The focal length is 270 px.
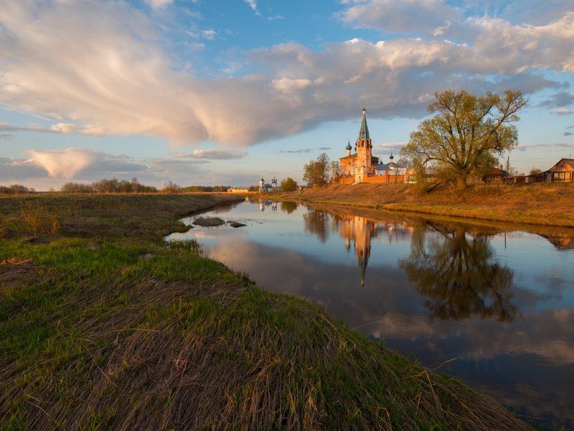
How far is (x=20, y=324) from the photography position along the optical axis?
4.65 meters

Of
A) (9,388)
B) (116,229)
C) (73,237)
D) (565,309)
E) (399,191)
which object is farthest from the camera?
(399,191)

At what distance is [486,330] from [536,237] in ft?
55.1

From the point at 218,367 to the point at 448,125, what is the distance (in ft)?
144

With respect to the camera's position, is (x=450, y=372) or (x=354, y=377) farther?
(x=450, y=372)

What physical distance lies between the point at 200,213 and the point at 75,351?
37520 millimetres

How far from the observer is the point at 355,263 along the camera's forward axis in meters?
13.5

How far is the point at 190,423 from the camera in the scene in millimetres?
3078

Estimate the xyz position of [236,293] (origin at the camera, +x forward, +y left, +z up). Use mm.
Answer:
(6941, 1317, -2029)

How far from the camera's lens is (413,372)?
451 centimetres

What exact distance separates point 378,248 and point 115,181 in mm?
51238

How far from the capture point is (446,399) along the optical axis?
153 inches

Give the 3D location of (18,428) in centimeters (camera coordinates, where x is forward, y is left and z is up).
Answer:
(285, 298, -236)

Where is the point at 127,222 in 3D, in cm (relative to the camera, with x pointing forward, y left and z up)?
(1877, 1141, -52)

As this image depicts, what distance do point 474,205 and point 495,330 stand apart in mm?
33894

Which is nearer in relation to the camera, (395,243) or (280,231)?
(395,243)

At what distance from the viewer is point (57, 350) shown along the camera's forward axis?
4009 millimetres

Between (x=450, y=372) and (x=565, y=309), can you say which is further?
(x=565, y=309)

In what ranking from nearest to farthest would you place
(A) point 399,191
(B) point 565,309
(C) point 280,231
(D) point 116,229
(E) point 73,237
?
(B) point 565,309
(E) point 73,237
(D) point 116,229
(C) point 280,231
(A) point 399,191

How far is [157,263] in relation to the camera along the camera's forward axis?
28.9 ft

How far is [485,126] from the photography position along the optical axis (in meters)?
36.8

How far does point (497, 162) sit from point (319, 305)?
4080 cm

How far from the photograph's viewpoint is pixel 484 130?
121 ft
